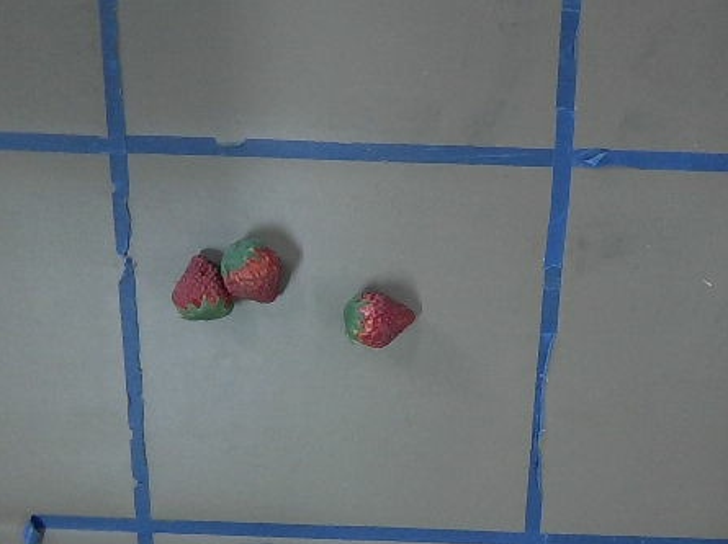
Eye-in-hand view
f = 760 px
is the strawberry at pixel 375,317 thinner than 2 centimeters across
no
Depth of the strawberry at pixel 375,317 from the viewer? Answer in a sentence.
The z-distance from the camera to the strawberry at pixel 375,317 is 0.409 meters.
